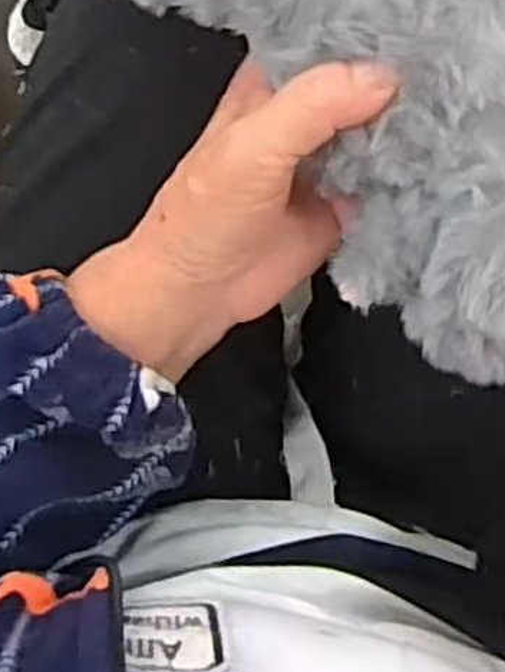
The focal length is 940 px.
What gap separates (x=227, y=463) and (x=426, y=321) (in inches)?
5.04

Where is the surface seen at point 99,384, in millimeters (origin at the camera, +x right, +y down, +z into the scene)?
(-49, 15, 307)

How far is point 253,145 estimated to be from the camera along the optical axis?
285 millimetres

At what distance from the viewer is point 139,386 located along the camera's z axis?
12.45 inches

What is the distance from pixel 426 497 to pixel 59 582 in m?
0.159

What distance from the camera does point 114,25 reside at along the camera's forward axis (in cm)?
32.6

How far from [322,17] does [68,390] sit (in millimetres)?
140

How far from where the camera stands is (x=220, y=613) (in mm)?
273

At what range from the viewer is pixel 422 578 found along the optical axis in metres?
0.354

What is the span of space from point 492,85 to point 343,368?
189mm

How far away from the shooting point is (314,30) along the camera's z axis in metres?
0.280

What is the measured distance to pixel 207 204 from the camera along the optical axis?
296mm

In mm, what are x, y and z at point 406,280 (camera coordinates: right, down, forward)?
(52, -19, 311)

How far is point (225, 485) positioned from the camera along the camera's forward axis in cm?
39.2

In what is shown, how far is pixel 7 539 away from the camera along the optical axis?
0.317m

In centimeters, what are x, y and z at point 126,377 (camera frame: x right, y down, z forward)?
(-4.1, 1.3, 31.3)
